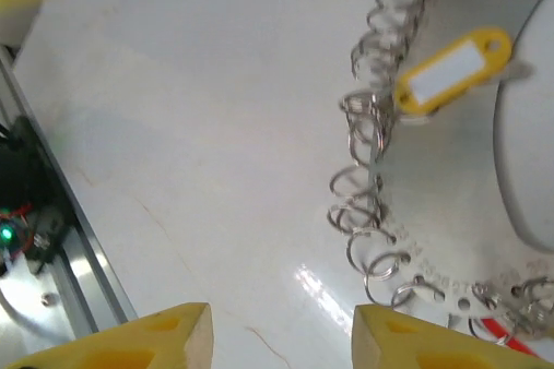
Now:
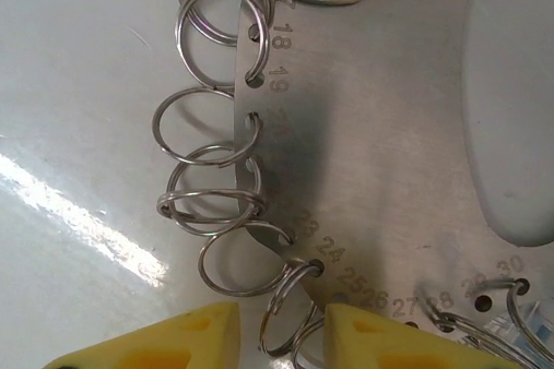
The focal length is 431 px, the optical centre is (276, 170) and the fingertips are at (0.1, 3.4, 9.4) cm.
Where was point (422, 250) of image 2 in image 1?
[471, 252]
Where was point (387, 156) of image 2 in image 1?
[450, 195]
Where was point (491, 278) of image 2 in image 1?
[522, 274]
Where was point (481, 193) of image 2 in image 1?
[517, 218]
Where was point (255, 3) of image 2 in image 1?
[376, 123]
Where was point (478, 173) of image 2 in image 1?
[516, 204]
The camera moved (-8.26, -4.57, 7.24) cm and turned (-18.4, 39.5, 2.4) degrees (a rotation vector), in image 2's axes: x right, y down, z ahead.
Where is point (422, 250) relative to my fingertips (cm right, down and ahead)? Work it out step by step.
Match in image 1: (471, 252)
Lens distortion: small
Without the rotation = (471, 252) rotated by (18.4, -39.5, -2.4) degrees = (157, 105)
Parallax in x = 157 - 422 = -265 px
Pixels from centre = 157 - 276 = -119 px
Depth = (focal length * move right - pixels from centre * move ahead) / parallax = (431 * (-8.26) - (-119) * 7.24) / (-265) = (-3560.06 - (-861.56)) / (-265) = -2698.5 / (-265) = 10.2 cm
Right of the camera = (x - centre x) * depth / focal length = (422 - 276) * 10.2 / 431 = 3.5 cm
Down from the camera = (y - centre y) * depth / focal length = (250 - 170) * 10.2 / 431 = 1.9 cm
From the fingertips = (right, down, depth) - fingertips = (3.5, 1.9, 10.2) - (0.1, 3.4, 9.4) = (3.4, -1.5, 0.8) cm
If I closed now, would that point be between the fingertips? maybe
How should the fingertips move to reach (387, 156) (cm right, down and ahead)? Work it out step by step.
Match in image 1: (450, 195)
Lens distortion: small
Without the rotation = (450, 195) rotated by (18.4, -39.5, -2.4) degrees = (136, 48)
Parallax in x = 136 - 387 = -251 px
Pixels from centre = 136 - 276 = -140 px
Depth = (focal length * move right - pixels from centre * move ahead) / parallax = (431 * (-8.26) - (-140) * 7.24) / (-251) = (-3560.06 - (-1013.6)) / (-251) = -2546.46 / (-251) = 10.1 cm
Right of the camera = (x - centre x) * depth / focal length = (387 - 276) * 10.1 / 431 = 2.6 cm
Down from the camera = (y - centre y) * depth / focal length = (156 - 170) * 10.1 / 431 = -0.3 cm
From the fingertips = (right, down, depth) - fingertips = (2.6, -0.3, 10.1) - (0.1, 3.4, 9.4) = (2.5, -3.7, 0.7) cm
If I closed now, would that point be between the fingertips? no
